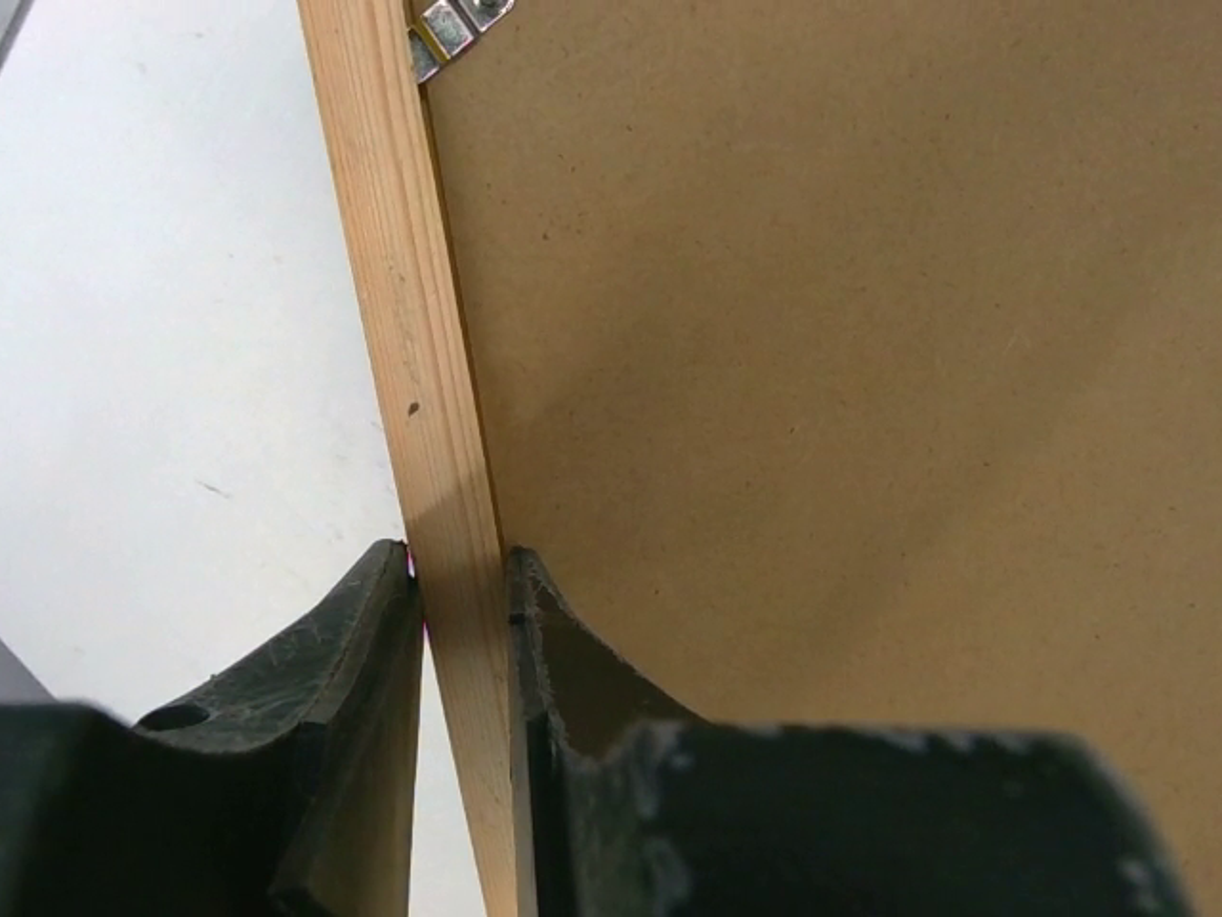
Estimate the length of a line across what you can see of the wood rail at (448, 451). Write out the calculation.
Actual span: about 1.5 cm
Edge pixels: (392, 463), (484, 444)
Span in pixels = sqrt((484 - 392)^2 + (463 - 444)^2) = 94 px
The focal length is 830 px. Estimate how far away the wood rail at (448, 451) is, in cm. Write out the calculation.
Distance from the camera = focal length * actual span / span in pixels = 830 * 1.5 / 94 = 13.2 cm
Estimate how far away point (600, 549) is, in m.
0.164
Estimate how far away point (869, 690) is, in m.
0.185
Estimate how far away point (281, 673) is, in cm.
8.6
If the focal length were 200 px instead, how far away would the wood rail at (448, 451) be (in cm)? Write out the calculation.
Distance from the camera = focal length * actual span / span in pixels = 200 * 1.5 / 94 = 3.2 cm
